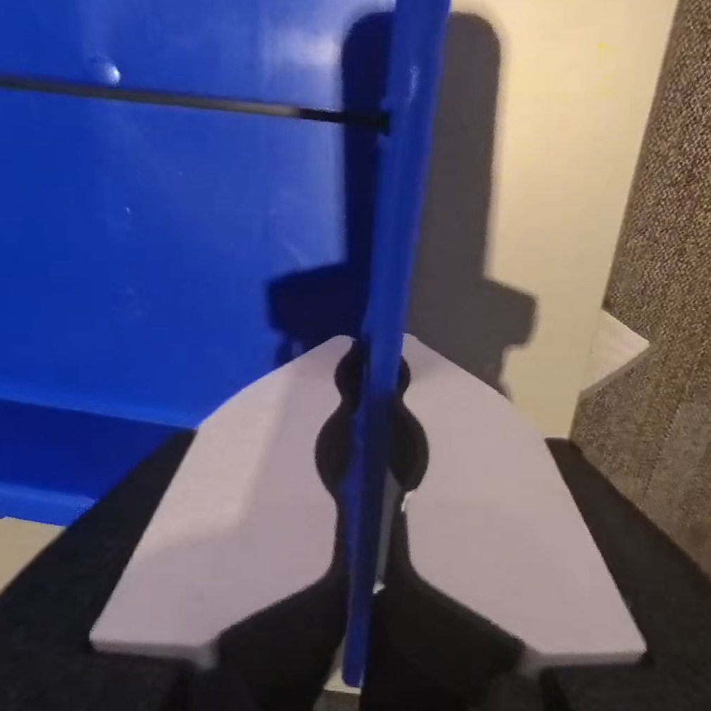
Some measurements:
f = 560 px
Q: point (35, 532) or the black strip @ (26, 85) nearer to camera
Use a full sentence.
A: Between point (35, 532) and the black strip @ (26, 85), the one that comes first in depth is the black strip @ (26, 85).
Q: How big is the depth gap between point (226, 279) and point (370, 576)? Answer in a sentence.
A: The depth of point (226, 279) minus the depth of point (370, 576) comes out to 7.3 centimetres.
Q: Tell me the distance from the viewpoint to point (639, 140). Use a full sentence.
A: In this image, the depth of point (639, 140) is roughly 17.3 centimetres.
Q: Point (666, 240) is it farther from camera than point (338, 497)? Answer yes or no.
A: Yes.
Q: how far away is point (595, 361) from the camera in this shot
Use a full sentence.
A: From where the picture was taken, point (595, 361) is about 61.4 centimetres away.
